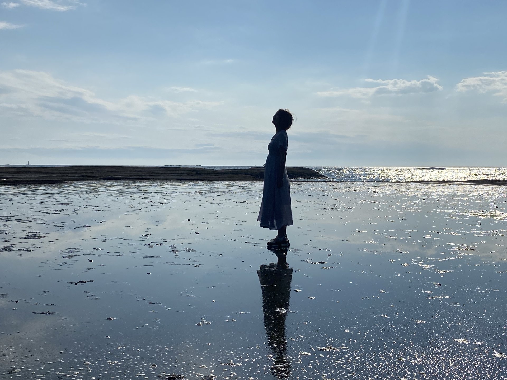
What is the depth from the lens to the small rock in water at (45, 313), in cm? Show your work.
Edges: (32, 312), (56, 312)
Physical size parallel to the image plane ≈ 25.8 cm
Size in the image = 56 - 32 = 24 px
Focal length ≈ 410 px
Depth = focal length * physical size / size in the image = 410 * 25.8 / 24 = 440.8 cm
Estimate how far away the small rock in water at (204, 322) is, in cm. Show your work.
Edges: (195, 324), (209, 321)
Physical size parallel to the image plane ≈ 14.0 cm
Size in the image = sqrt((209 - 195)^2 + (324 - 321)^2) = 14 px
Depth = focal length * physical size / size in the image = 410 * 14.0 / 14 = 410.0 cm
